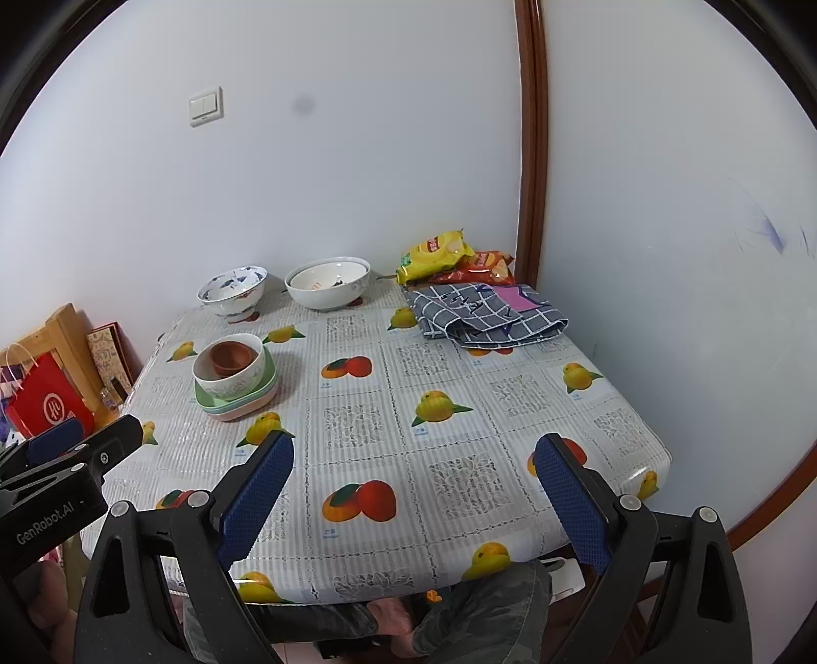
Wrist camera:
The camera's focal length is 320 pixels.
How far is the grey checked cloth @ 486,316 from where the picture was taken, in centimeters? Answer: I'd say 57.1 centimeters.
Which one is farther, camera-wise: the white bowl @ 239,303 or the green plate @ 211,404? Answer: It would be the white bowl.
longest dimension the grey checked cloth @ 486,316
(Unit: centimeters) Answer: About 27.4 centimeters, I think.
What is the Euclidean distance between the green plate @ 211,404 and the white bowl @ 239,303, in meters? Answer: They're about 0.287 meters apart.
